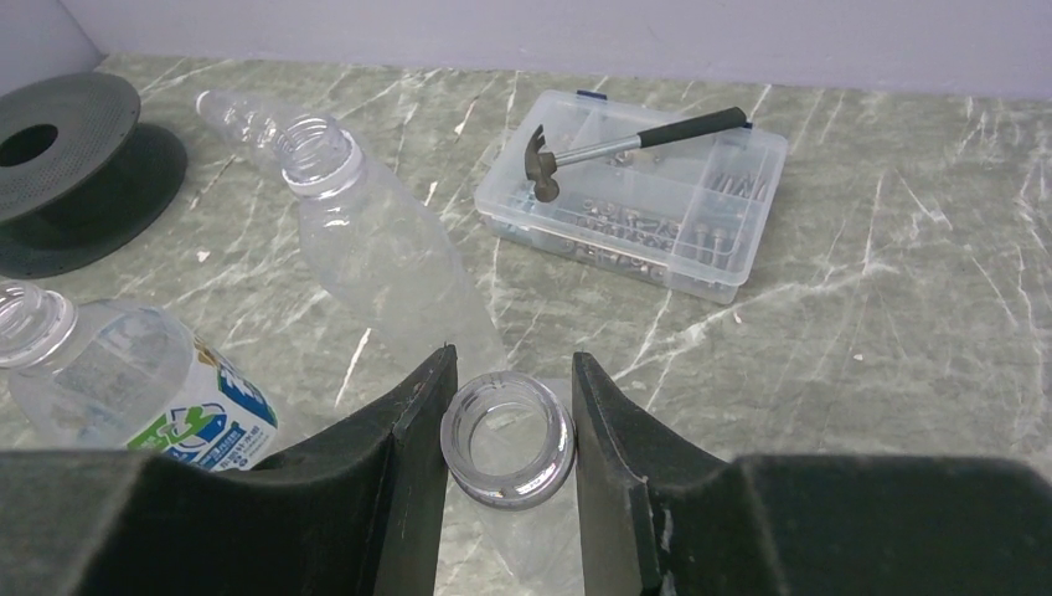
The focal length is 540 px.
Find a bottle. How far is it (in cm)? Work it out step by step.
Position in the image: (381, 257)
Edges: (313, 270), (399, 183)
Apparent size = sqrt((399 - 313)^2 + (270 - 183)^2) = 122 px
Physical size ≈ 5.5 cm
Distance from the camera = focal length * physical size / apparent size = 540 * 5.5 / 122 = 24.3 cm
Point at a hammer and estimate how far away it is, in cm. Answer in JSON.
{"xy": [546, 162], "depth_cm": 39.2}
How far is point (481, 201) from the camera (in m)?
0.407
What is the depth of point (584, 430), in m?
0.105
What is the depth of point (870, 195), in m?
0.412
